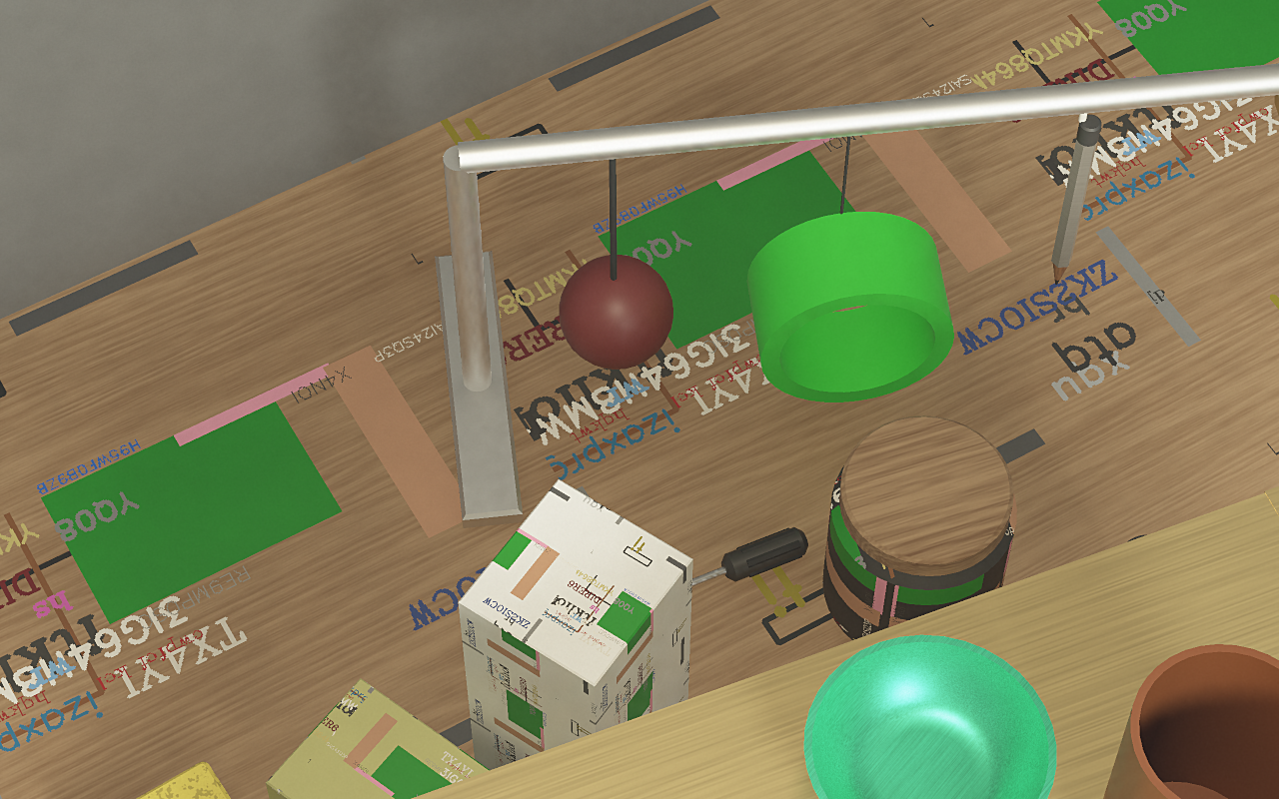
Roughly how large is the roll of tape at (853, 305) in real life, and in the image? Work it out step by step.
Physical span ~ 9.2 cm
Opposite edges: (754, 324), (944, 289)
Apparent span = sqrt((944 - 754)**2 + (324 - 289)**2) = 193 px
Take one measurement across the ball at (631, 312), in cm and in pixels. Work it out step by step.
Physical span ~ 5.5 cm
Opposite edges: (560, 312), (672, 312)
Apparent span = 672 - 560 = 112 px
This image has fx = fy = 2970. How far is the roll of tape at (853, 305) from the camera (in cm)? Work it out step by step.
Depth = focal length * physical span / apparent span = 2970 * 9.2 / 193 = 141.6 cm
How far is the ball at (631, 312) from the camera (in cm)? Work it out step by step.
Depth = focal length * physical span / apparent span = 2970 * 5.5 / 112 = 145.8 cm
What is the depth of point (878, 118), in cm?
135.4
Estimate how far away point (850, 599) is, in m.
1.405
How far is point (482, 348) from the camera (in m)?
1.470
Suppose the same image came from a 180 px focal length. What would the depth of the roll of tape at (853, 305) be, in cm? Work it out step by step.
Depth = focal length * physical span / apparent span = 180 * 9.2 / 193 = 8.6 cm
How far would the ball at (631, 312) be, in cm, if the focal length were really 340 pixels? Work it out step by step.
Depth = focal length * physical span / apparent span = 340 * 5.5 / 112 = 16.7 cm
